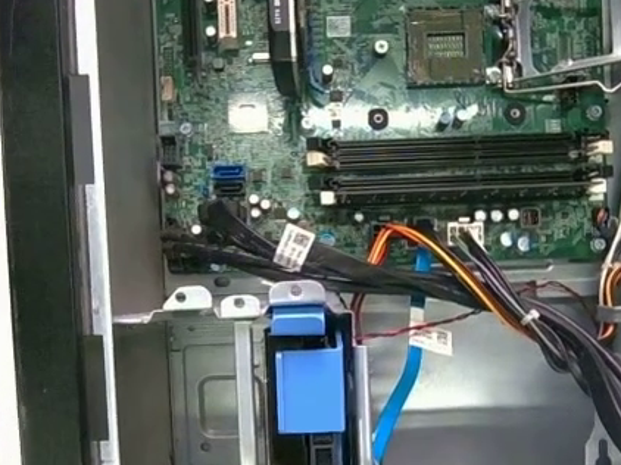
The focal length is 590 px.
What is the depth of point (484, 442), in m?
0.344
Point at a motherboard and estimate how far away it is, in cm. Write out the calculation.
Pixel: (334, 99)
Edges: (159, 111), (607, 111)
Span in pixels = 607 - 159 = 448 px
True span ≈ 24.5 cm
Distance from the camera = focal length · true span / span in pixels = 590 · 24.5 / 448 = 32.3 cm
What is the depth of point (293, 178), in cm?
32.1
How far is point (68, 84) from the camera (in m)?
0.169
